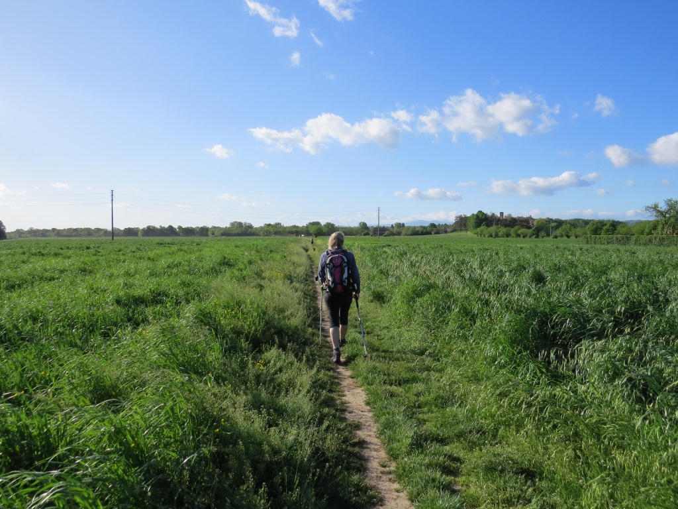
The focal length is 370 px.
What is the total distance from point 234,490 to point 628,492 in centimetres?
327

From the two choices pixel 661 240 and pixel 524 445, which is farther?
pixel 661 240

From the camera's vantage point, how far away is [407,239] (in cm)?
7225

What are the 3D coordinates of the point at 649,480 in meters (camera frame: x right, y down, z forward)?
(2.63, 1.91, 3.12)

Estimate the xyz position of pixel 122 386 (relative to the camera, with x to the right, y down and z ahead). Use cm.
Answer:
(-251, 153, 427)

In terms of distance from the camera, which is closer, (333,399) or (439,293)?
(333,399)

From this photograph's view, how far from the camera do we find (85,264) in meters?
16.5

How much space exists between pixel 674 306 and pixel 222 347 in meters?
7.82

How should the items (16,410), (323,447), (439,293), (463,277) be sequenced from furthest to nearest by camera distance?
(463,277)
(439,293)
(323,447)
(16,410)

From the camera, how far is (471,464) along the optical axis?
12.4 feet

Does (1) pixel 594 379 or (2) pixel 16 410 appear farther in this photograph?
(1) pixel 594 379

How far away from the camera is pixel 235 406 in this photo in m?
4.37

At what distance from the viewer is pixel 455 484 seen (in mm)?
3545

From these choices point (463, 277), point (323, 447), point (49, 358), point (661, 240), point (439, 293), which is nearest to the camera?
point (323, 447)

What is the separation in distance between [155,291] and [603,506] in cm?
981

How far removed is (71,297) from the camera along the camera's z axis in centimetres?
856

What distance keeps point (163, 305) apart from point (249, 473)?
6.59 metres

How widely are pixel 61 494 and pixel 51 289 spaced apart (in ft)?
32.6

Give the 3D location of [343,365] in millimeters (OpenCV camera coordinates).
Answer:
(93, 2075, 6887)

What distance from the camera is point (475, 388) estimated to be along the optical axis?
5254mm

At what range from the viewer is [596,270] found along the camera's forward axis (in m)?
11.9

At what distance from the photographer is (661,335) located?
18.8 feet

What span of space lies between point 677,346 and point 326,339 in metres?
6.04
